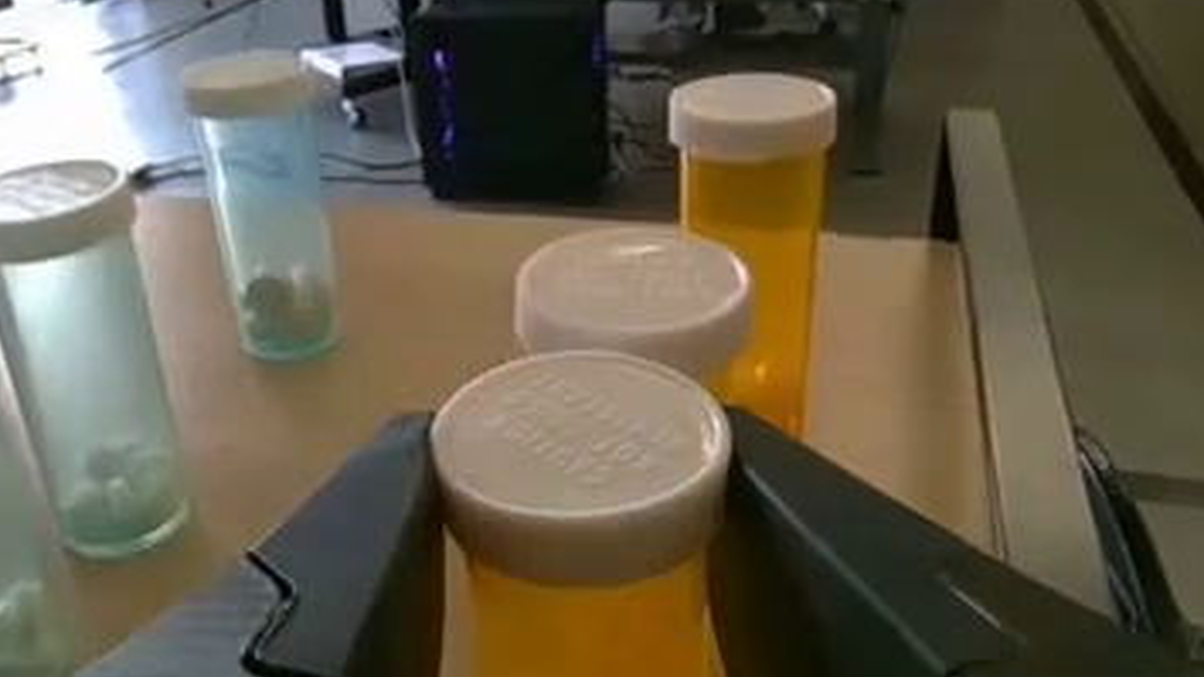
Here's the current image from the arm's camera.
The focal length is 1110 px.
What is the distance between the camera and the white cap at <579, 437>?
The white cap at <579, 437> sits about 9.6 cm away.
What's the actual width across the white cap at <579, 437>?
Something like 2.4 cm.
